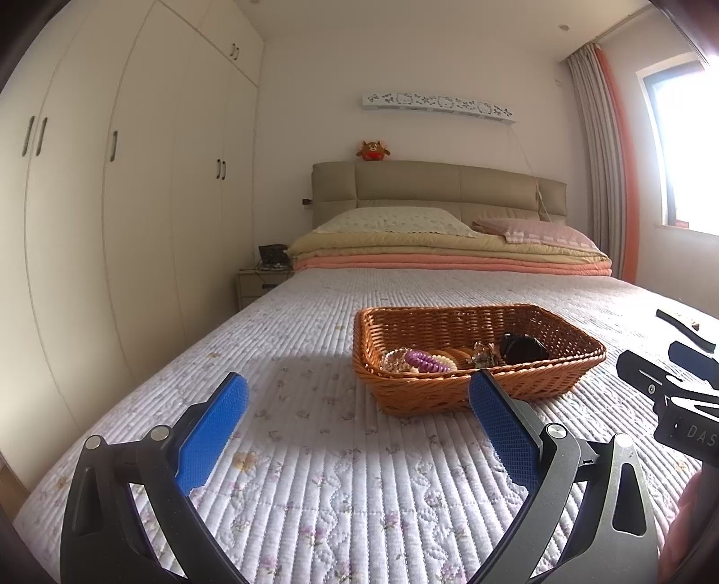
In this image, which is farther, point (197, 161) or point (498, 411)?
point (197, 161)

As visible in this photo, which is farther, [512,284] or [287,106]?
[287,106]

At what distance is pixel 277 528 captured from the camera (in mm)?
127

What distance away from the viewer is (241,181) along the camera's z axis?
5.535 ft

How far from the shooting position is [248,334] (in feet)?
1.490

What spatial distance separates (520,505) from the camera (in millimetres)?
129

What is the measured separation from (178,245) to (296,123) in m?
1.280

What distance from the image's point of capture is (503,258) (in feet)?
3.782

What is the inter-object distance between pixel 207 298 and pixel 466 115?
214.1 centimetres

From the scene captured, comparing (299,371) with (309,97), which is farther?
(309,97)

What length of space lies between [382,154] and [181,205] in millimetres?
1312

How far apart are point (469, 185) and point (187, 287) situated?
1775 millimetres

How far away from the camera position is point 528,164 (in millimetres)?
1658

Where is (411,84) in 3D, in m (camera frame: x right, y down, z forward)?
(0.389, -1.589, 1.589)

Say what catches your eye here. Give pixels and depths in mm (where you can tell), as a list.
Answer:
- clear bead bracelet [397, 359]
- nightstand [258, 283]: 1666 mm
- brown wicker basket [557, 332]: 307 mm
- purple coil band [427, 361]

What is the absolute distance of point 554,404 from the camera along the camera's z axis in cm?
23.5

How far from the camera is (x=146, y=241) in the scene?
0.884m

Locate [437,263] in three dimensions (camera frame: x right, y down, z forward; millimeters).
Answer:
(336, -147, 1153)
